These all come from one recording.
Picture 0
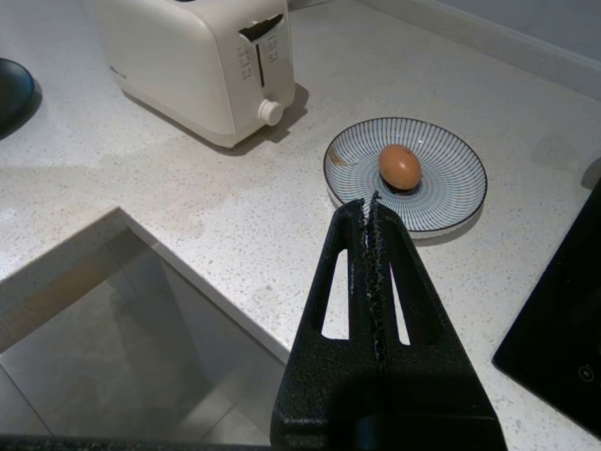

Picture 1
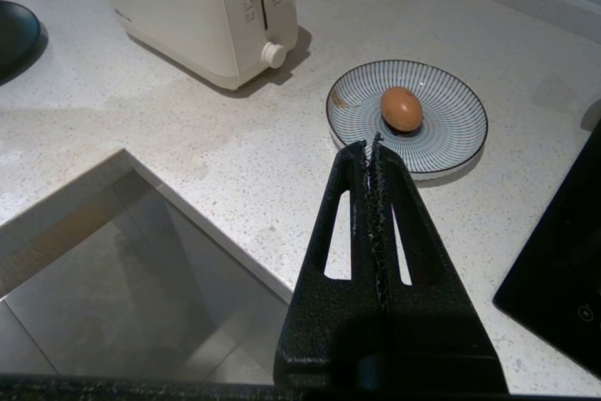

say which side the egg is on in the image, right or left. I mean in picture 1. right
